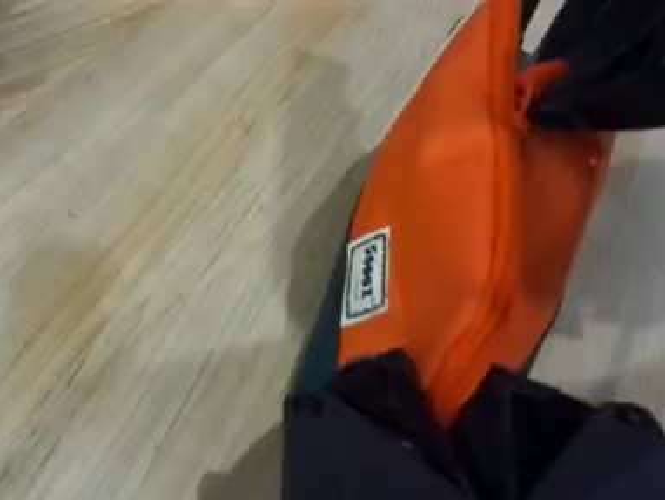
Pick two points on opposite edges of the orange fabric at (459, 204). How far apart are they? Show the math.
Physical span ≈ 8.1 cm
Edge pixels: (370, 172), (574, 247)
Span in the image = √((574 − 370)² + (247 − 172)²) = 217 px
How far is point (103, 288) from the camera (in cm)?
25.1
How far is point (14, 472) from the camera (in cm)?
21.1
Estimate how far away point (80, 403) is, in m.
0.23
